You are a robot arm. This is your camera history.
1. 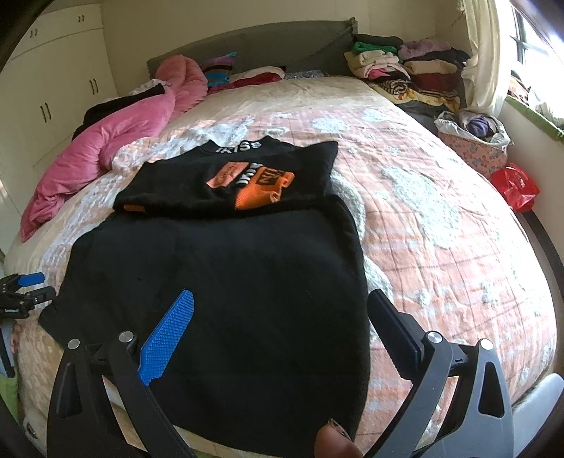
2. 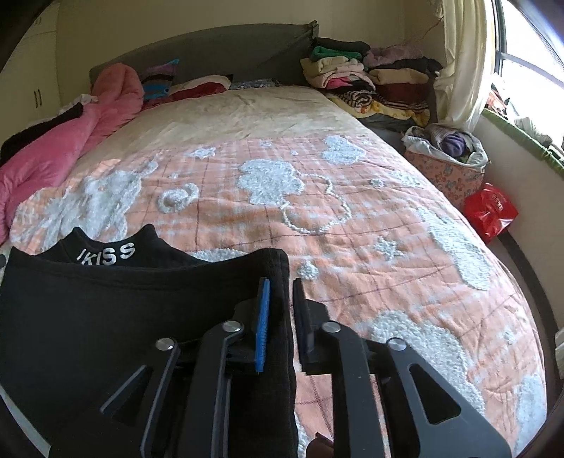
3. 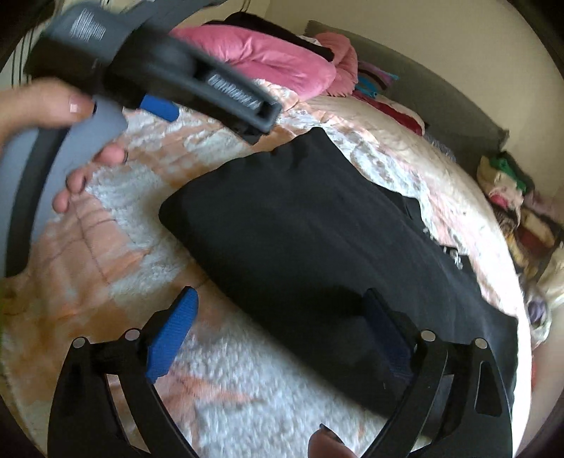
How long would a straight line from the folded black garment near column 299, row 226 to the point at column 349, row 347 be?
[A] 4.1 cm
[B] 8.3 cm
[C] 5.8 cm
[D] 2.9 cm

B

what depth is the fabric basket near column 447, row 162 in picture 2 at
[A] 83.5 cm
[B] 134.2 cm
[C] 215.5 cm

A

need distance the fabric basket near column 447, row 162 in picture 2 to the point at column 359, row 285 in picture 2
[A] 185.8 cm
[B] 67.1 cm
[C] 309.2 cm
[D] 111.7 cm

D

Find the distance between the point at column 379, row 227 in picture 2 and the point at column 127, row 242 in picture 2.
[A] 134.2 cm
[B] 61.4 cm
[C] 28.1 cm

C

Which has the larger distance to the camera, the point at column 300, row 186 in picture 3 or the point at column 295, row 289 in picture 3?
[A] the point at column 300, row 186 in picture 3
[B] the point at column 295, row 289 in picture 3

A

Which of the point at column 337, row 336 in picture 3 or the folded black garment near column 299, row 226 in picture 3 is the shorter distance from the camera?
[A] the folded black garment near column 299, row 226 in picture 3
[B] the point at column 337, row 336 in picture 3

B

